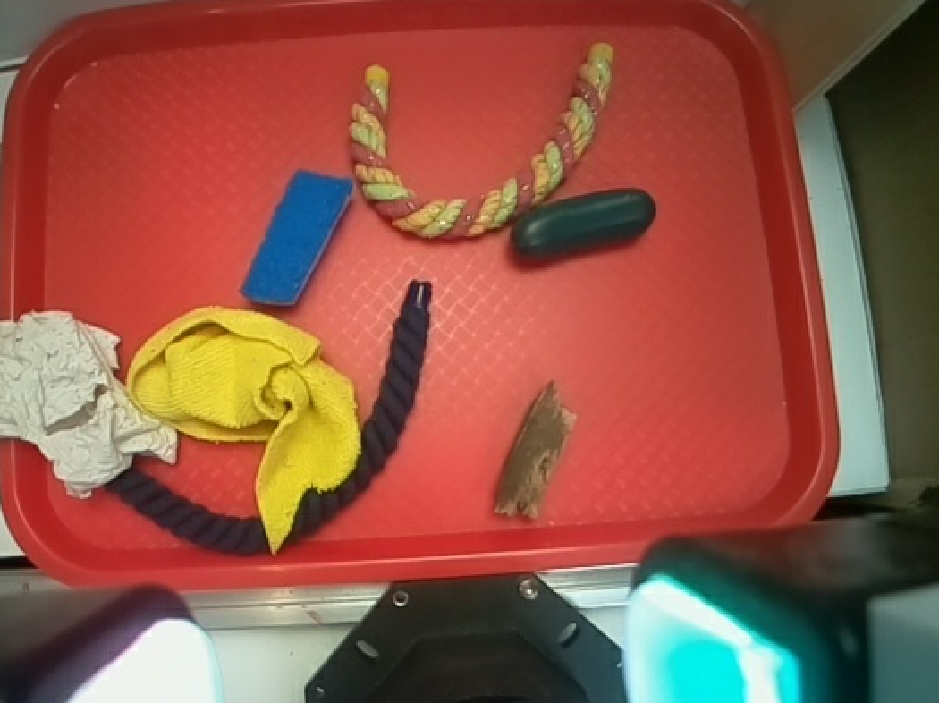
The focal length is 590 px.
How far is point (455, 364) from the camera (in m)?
0.295
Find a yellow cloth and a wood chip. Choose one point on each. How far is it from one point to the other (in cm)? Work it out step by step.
Yellow cloth: at (247, 390), depth ≈ 26.8 cm
Wood chip: at (537, 451), depth ≈ 27.6 cm
Offset across the image ≈ 13.6 cm
Depth offset = 27.6 − 26.8 = 0.8 cm
Total distance = √(offset across the image² + depth offset²) = √(13.6² + 0.8²) = 13.6 cm
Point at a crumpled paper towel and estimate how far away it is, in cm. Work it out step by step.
Position in the image: (40, 398)
Edge pixels: (33, 444), (93, 328)
Size in pixels = √((93 − 33)² + (444 − 328)²) = 131 px
Actual size ≈ 6.2 cm
Distance from the camera = focal length × actual size / size in pixels = 590 × 6.2 / 131 = 27.9 cm
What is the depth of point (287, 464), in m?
0.266
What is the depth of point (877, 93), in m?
0.285
